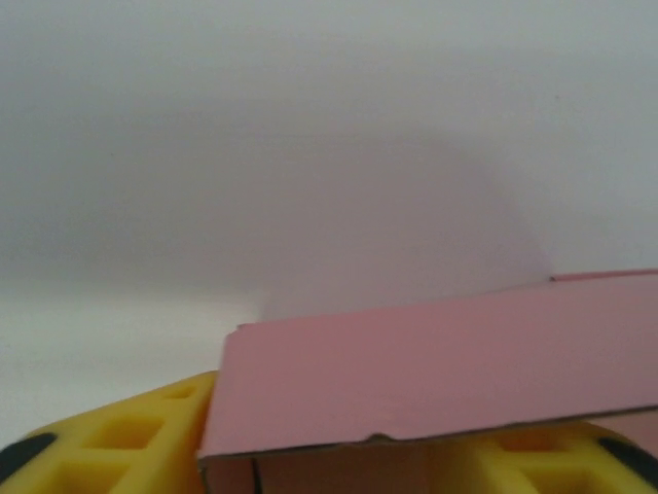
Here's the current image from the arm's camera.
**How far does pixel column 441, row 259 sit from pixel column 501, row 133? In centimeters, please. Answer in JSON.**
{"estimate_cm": 7.1}

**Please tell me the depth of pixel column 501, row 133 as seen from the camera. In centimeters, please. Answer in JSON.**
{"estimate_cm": 20.2}

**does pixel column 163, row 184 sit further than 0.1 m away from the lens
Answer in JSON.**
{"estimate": true}

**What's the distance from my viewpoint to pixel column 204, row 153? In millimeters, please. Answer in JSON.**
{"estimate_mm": 186}

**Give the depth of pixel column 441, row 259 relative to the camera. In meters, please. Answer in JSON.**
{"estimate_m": 0.196}

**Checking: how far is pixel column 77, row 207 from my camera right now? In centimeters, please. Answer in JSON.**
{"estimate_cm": 17.9}

